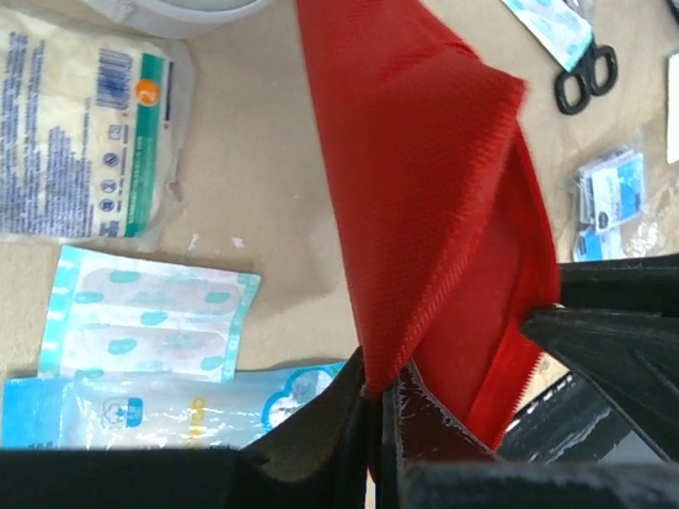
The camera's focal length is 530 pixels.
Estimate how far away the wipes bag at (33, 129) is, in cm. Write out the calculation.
Actual size ≈ 8.7 cm
Endpoints: (30, 236), (38, 12)
Size in pixels = √((38 − 30)² + (236 − 12)²) = 224 px
Depth = focal length × actual size ÷ size in pixels = 530 × 8.7 ÷ 224 = 20.6 cm
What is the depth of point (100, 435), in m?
0.25
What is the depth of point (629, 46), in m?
0.39
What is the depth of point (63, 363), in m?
0.24
